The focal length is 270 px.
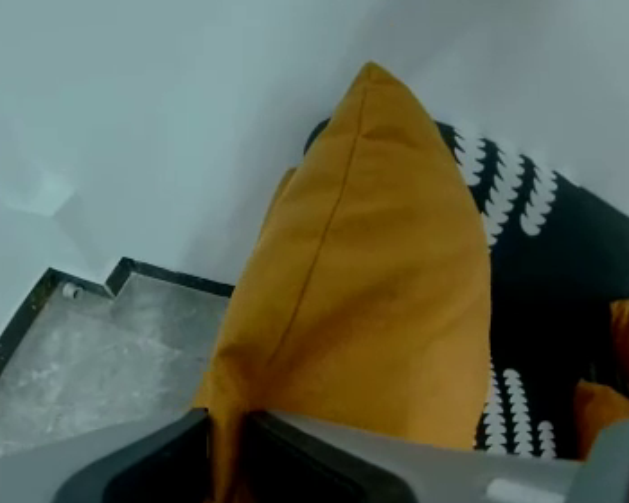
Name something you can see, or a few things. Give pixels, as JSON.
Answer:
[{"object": "orange fabric", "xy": [376, 275]}]

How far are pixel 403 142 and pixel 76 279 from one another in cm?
104.3

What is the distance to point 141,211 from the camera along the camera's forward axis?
550mm

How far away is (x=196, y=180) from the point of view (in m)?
0.484

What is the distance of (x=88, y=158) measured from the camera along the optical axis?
1.460 feet

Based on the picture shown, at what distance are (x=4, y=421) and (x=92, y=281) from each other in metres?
0.579

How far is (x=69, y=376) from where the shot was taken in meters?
0.561

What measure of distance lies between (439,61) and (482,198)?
7.29 inches

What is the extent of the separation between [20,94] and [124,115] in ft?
0.918

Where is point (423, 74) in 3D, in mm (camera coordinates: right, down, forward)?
(150, -227, 332)

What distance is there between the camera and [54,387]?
0.523 metres

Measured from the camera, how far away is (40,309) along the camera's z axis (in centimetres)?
64.7

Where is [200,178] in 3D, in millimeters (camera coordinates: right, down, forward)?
(-210, -144, 481)

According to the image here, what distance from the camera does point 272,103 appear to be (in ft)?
1.235

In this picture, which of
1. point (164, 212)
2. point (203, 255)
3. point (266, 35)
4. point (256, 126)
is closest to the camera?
point (266, 35)

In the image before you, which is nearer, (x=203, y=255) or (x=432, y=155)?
(x=432, y=155)

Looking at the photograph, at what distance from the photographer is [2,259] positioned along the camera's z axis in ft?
1.683

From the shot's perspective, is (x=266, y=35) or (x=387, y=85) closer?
(x=387, y=85)
